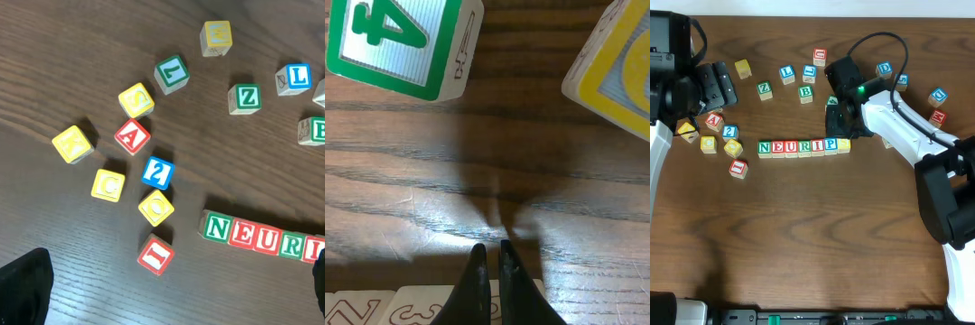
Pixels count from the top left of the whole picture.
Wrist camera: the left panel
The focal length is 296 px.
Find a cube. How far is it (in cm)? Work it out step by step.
Position in the image: (131, 135)
Edge pixels: (122, 126), (142, 147)
Size in pixels = √((142 - 122)² + (147 - 126)²) = 29 px
Physical size ≈ 3.1 cm
Distance from the camera = focal length · physical size / size in pixels = 296 · 3.1 / 29 = 31.6 cm
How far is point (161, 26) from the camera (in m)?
0.364
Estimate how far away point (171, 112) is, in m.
0.359
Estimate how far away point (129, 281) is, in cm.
34.1
